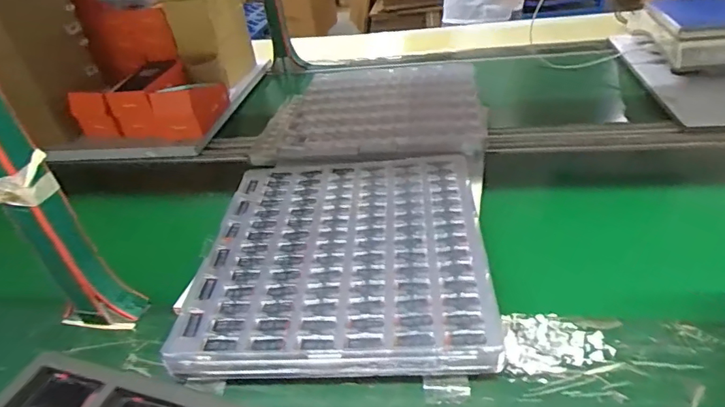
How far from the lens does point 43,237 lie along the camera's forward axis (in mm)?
649

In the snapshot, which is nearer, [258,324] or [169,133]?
[258,324]

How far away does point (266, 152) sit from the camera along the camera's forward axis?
3.193 ft

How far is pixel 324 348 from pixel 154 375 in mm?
247

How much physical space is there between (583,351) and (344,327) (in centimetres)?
28.0

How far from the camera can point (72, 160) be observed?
1.123 m

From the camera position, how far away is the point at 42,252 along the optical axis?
663 millimetres

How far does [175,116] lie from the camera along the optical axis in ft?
3.525

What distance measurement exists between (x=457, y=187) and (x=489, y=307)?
24.8cm

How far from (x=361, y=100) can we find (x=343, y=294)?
1.770 feet

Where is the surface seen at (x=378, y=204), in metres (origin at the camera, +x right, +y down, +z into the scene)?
(0.025, 0.002, 0.760)

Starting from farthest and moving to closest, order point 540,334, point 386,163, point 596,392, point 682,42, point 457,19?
point 457,19 → point 682,42 → point 386,163 → point 540,334 → point 596,392

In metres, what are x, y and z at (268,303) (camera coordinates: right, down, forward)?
(-0.121, 0.129, 0.617)

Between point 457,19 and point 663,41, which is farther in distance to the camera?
point 457,19

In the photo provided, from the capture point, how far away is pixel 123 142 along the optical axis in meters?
1.139

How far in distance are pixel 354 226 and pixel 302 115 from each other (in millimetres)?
407

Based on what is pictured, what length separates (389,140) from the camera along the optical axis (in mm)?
935

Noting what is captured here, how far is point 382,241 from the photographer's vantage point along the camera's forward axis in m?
0.691

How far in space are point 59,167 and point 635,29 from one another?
1.449m

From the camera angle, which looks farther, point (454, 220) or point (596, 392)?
point (454, 220)

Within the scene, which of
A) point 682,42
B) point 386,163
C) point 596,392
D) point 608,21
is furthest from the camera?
point 608,21

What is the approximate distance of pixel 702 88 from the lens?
1032mm

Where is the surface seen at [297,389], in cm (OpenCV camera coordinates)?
(-7.8, 22.3, 57.7)
